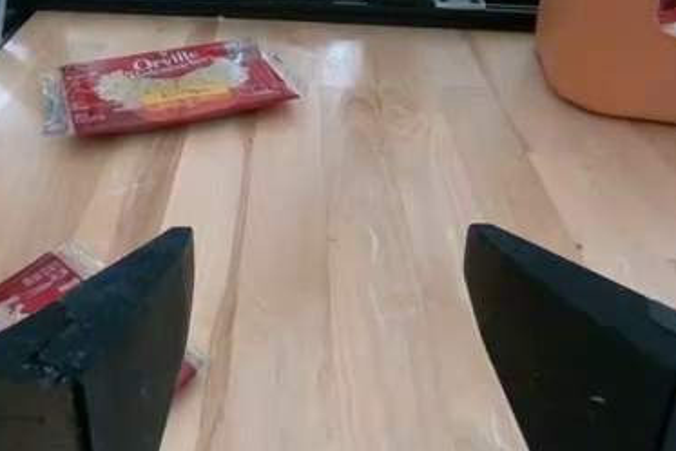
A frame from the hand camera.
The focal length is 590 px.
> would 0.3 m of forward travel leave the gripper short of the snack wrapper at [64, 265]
Nope
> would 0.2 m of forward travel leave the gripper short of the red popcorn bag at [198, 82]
Yep
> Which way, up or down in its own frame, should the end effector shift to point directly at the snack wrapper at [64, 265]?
In gripper coordinates, pointing straight at the snack wrapper at [64, 265] requires the gripper to move down.
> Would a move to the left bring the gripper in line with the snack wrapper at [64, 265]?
Yep
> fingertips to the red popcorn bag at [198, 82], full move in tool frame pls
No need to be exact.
It's 0.06 m to the left, 0.05 m down and 0.32 m forward in the gripper's frame.
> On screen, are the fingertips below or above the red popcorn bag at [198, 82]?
The fingertips appear below the red popcorn bag at [198, 82] in the picture.
